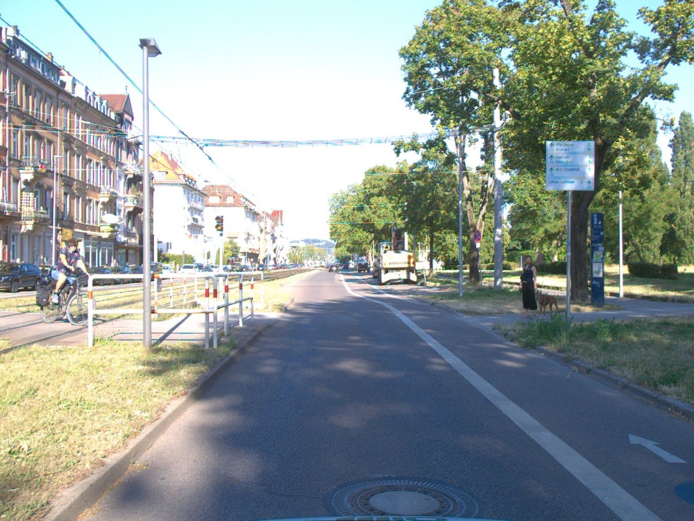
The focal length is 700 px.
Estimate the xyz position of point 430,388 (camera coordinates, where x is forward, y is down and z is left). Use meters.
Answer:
(8.78, 1.53, -1.05)

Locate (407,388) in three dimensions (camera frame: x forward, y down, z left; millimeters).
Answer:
(8704, 1516, -753)

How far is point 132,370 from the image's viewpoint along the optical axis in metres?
8.90

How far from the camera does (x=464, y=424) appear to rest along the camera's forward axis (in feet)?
22.2

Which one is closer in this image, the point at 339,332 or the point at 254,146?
the point at 339,332

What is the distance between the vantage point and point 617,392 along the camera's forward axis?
8657 millimetres

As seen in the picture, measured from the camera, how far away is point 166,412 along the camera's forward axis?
6617mm

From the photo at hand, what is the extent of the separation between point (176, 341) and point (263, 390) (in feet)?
13.6

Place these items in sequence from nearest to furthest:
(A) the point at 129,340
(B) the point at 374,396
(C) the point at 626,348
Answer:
(B) the point at 374,396, (C) the point at 626,348, (A) the point at 129,340

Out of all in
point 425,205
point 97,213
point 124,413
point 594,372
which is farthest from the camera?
point 97,213

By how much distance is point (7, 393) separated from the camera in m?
7.17

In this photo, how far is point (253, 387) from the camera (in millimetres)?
8648

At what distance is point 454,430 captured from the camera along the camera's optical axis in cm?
653

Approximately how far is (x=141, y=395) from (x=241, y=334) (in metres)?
6.39

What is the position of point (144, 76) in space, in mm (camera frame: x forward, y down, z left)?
(10528, -2633, 3034)

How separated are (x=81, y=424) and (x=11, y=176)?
50054mm

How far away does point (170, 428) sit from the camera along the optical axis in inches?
249

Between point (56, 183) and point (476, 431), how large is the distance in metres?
58.2

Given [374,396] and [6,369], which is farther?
[6,369]

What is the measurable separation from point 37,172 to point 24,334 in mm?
45240

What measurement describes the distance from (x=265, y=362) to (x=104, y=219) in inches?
2472

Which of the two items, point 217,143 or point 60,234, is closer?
point 217,143

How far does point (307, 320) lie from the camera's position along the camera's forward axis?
18.6 meters
